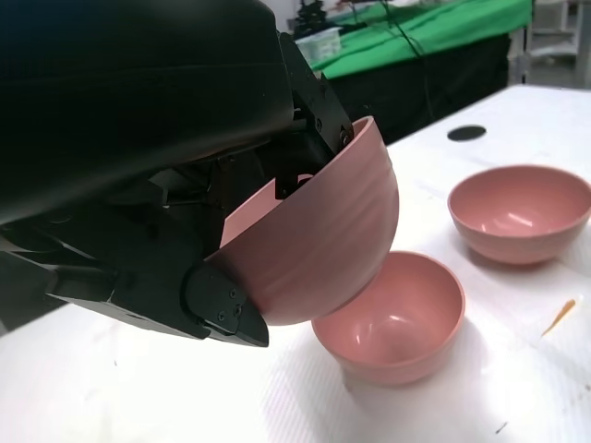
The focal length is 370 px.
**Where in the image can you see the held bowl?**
(x=318, y=244)

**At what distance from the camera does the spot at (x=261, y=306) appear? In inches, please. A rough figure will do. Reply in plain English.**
It's 5 in away.

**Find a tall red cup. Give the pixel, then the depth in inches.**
I can't find the tall red cup in this picture.

